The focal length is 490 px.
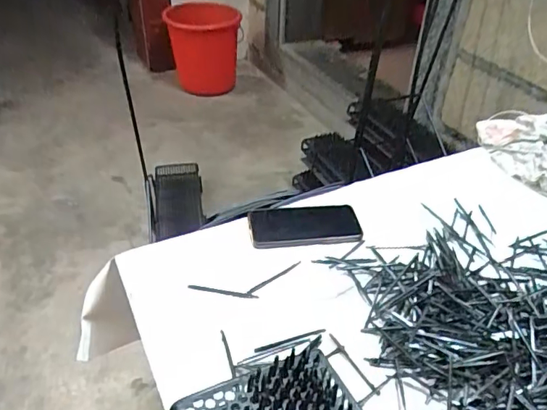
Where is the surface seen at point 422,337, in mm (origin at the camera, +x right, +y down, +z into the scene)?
(175, 156, 558)

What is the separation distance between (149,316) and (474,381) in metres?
0.39

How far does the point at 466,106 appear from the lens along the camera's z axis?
1.58m

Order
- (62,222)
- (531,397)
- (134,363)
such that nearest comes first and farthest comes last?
(531,397), (134,363), (62,222)

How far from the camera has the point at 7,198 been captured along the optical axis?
1670 mm

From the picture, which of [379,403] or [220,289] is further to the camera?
[220,289]

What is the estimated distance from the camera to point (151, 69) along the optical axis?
2.57 metres

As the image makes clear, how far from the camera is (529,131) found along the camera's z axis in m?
0.93

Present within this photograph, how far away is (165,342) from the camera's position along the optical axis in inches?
22.98

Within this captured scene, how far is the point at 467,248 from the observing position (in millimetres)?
715

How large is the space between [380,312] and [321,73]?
1800mm

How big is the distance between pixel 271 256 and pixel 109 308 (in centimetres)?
24.4

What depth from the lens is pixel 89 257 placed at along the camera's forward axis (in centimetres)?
152.4

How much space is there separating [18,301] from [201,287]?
3.064 ft

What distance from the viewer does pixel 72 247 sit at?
1595 mm

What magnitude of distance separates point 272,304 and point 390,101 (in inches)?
48.42

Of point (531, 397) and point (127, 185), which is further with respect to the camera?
point (127, 185)

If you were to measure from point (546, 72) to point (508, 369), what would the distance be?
104.9 centimetres

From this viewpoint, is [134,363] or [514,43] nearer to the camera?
[134,363]

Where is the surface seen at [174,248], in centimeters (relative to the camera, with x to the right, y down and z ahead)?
(-13.3, 5.9, 67.1)

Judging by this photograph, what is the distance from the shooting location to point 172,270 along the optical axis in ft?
2.11

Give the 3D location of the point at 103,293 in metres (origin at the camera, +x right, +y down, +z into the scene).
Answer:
(-0.237, 0.125, 0.699)

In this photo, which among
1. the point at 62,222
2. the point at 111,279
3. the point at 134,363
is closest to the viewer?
the point at 111,279
